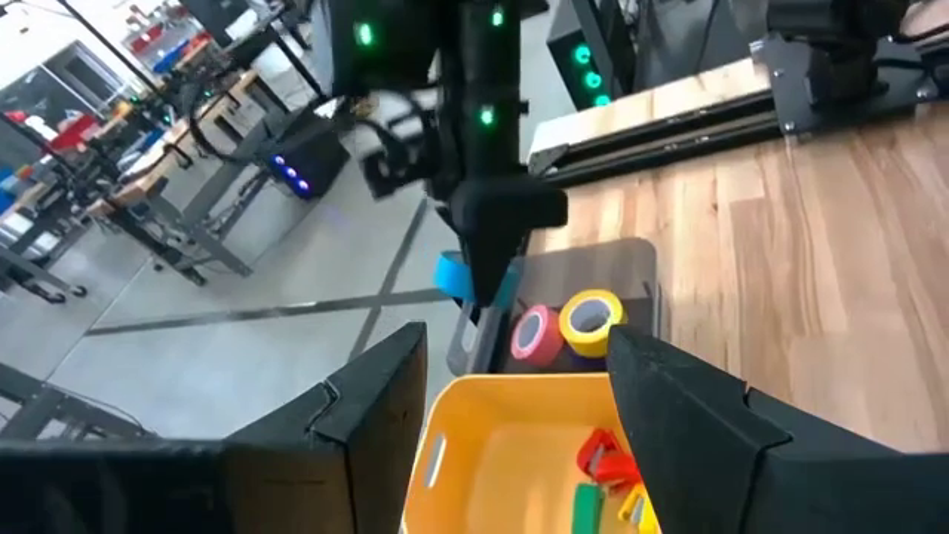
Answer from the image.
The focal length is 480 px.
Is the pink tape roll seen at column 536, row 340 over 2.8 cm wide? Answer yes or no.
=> Yes
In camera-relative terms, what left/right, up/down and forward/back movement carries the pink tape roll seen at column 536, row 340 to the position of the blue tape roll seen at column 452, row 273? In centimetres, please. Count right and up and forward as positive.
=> (-7.5, 6.5, -9.7)
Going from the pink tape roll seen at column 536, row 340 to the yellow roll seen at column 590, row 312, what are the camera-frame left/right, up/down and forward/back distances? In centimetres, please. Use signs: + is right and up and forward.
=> (5.1, 2.8, -0.8)
